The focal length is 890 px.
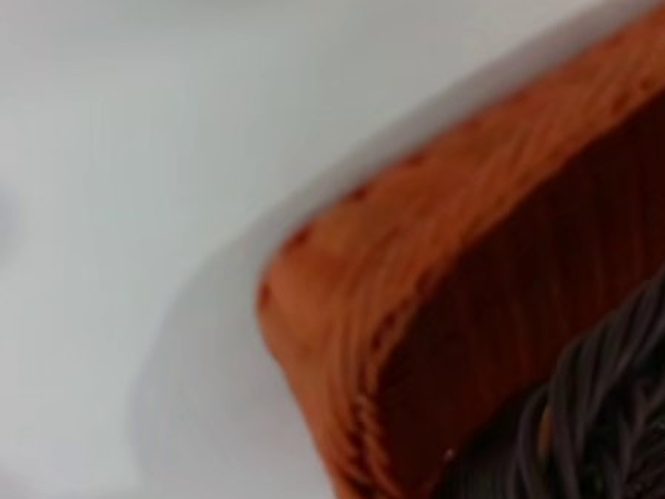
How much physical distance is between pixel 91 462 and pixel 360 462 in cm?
10.8

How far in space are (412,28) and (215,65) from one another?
0.232 ft

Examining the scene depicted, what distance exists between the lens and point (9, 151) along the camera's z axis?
9.26 inches

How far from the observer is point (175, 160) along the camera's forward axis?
26.1cm

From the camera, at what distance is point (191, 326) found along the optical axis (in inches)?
11.15

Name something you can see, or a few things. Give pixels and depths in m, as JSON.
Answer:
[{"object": "orange basket", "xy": [486, 256], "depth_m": 0.338}, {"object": "tabletop", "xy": [86, 197], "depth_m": 0.250}]

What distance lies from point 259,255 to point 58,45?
0.090 meters

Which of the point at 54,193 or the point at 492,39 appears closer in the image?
the point at 54,193

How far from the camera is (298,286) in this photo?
0.249 meters

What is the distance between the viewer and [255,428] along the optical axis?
0.312 m

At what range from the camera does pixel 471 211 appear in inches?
8.33

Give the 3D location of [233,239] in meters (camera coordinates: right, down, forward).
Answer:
(-0.031, -0.003, 0.281)

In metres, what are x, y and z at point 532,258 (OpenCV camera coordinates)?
(0.080, 0.004, 0.353)

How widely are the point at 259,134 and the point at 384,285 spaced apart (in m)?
0.090

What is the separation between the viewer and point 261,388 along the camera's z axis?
1.011 feet

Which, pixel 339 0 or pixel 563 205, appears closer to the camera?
pixel 339 0

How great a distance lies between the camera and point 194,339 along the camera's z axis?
0.286 metres

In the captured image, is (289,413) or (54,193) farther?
(289,413)
